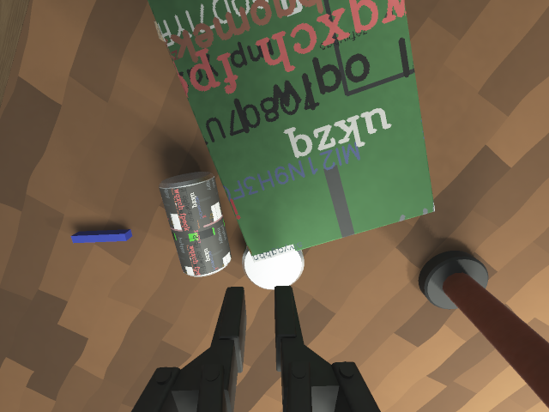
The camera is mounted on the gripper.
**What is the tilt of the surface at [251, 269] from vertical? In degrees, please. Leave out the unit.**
90

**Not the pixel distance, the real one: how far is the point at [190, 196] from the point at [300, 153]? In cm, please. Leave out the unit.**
20

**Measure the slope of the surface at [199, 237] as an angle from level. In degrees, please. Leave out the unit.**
18

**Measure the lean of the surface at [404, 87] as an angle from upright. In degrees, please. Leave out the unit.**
90

